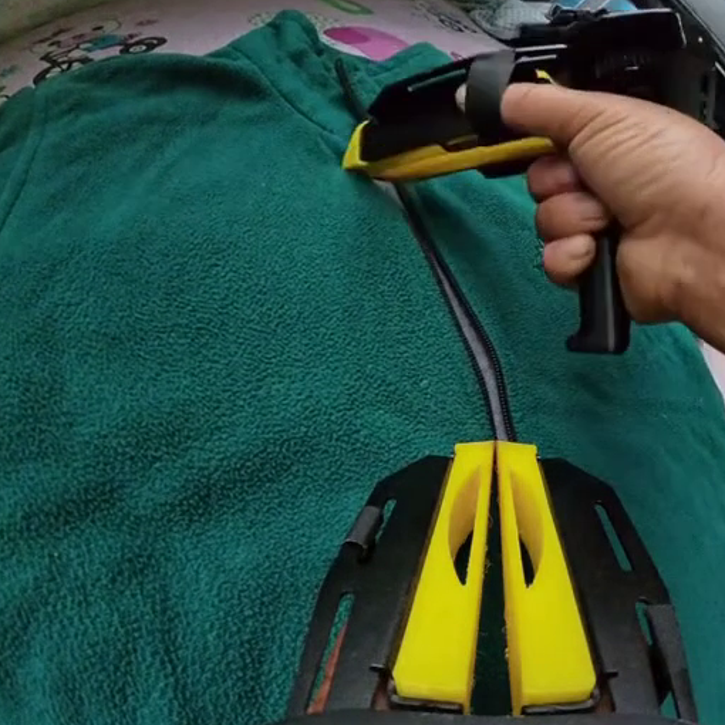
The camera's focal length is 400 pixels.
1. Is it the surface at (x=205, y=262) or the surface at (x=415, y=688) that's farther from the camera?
surface at (x=205, y=262)
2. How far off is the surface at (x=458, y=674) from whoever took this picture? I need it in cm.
5
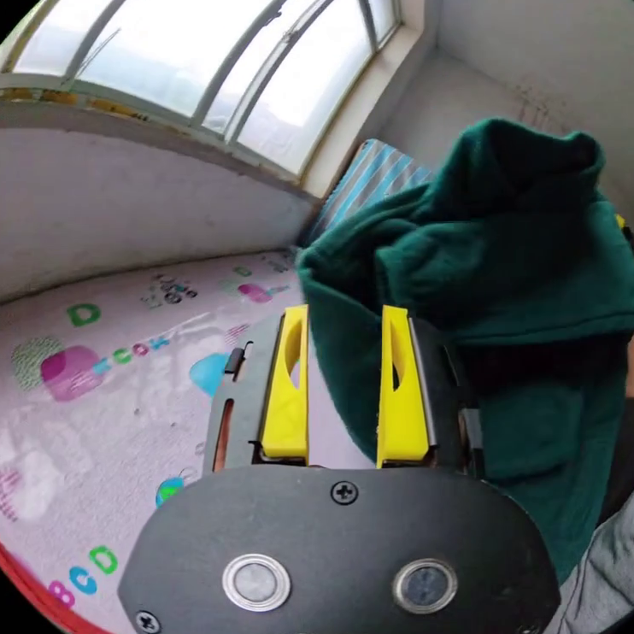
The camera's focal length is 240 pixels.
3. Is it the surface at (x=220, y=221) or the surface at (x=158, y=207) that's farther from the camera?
surface at (x=220, y=221)
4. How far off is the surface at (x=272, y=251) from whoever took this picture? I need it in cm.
155
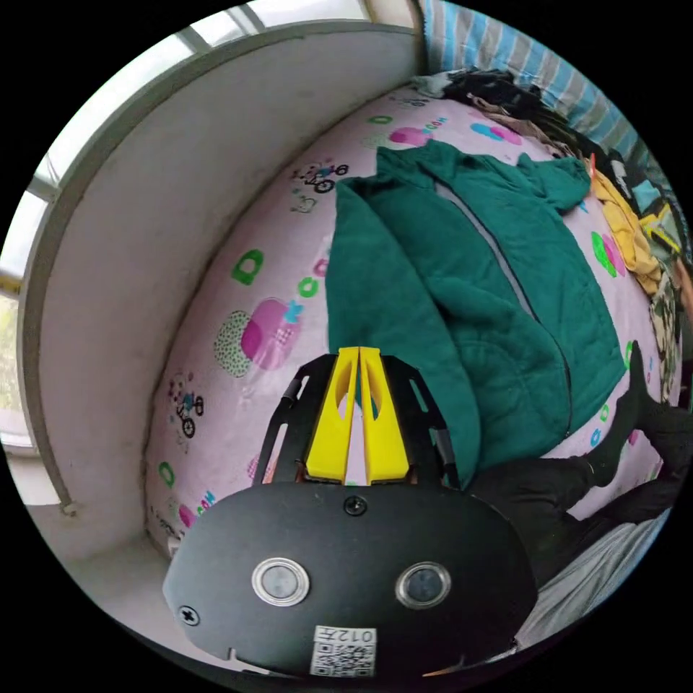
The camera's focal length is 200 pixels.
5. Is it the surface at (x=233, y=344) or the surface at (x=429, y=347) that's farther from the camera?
surface at (x=233, y=344)
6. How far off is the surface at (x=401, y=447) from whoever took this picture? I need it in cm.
7
